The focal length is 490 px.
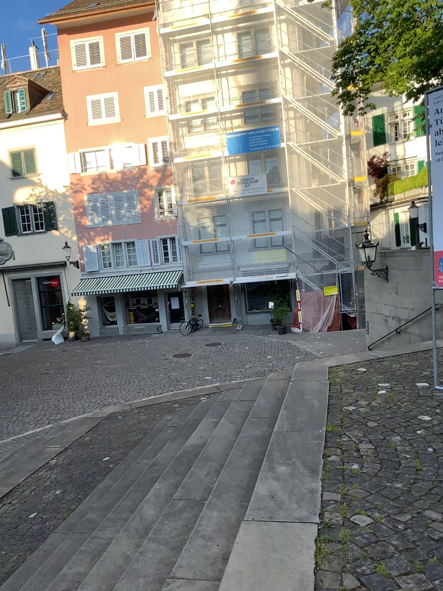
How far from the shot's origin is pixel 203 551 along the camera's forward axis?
95.0 inches

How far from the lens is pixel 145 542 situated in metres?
2.95

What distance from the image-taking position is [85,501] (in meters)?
4.73

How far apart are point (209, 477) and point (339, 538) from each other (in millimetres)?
1383

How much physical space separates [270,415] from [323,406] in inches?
18.7

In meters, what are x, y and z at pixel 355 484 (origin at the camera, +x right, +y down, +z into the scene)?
(0.74, 1.08, 2.71)

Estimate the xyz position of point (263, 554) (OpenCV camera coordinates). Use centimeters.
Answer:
(18, 113, 210)

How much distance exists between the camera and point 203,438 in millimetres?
4586

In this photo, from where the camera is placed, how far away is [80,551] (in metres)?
3.40

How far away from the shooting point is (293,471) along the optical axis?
2.92 m

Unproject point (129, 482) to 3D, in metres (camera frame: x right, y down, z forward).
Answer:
(-0.84, 1.77, 4.52)

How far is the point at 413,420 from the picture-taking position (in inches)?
143

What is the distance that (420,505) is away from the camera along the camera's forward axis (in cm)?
245

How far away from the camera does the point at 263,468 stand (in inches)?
118
